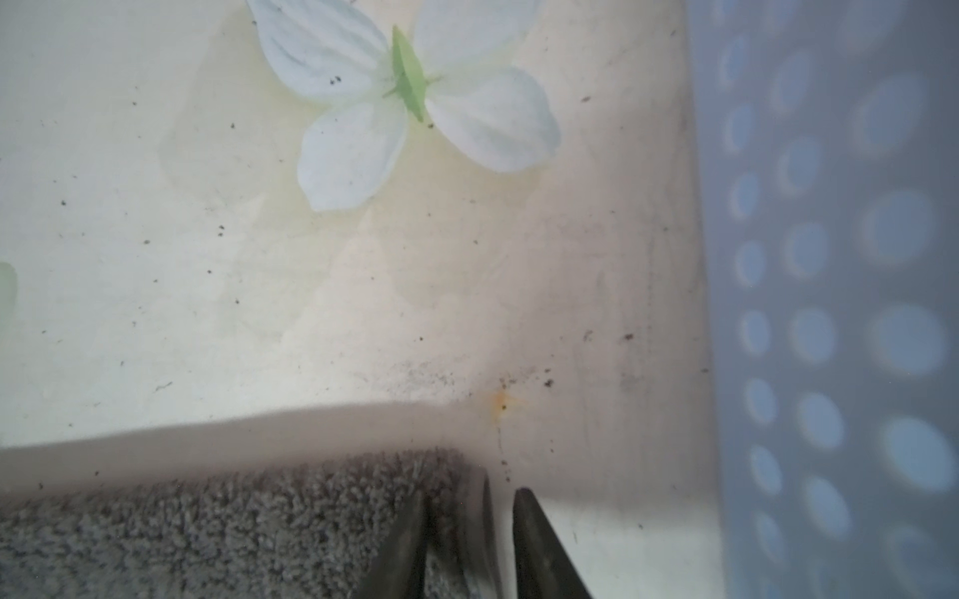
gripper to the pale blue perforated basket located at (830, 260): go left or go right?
right
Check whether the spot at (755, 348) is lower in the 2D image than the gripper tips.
no
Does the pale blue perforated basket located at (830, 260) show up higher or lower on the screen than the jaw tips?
higher
